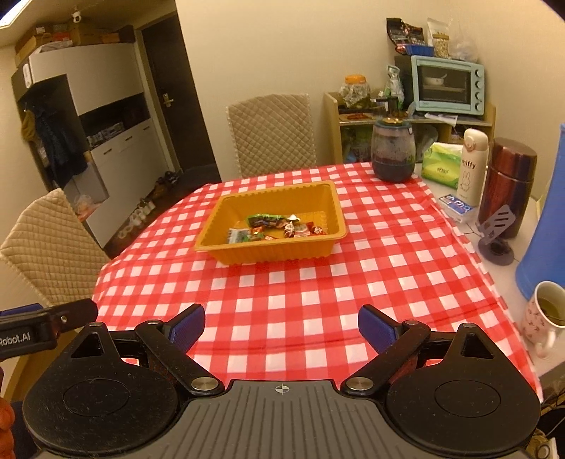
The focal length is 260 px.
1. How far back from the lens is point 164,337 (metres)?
0.078 metres
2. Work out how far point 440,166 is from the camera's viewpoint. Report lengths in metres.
0.632 metres
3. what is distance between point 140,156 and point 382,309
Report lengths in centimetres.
309.8 centimetres
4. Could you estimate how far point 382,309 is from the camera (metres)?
0.383 metres
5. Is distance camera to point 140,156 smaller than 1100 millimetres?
No
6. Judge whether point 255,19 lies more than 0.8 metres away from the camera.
Yes
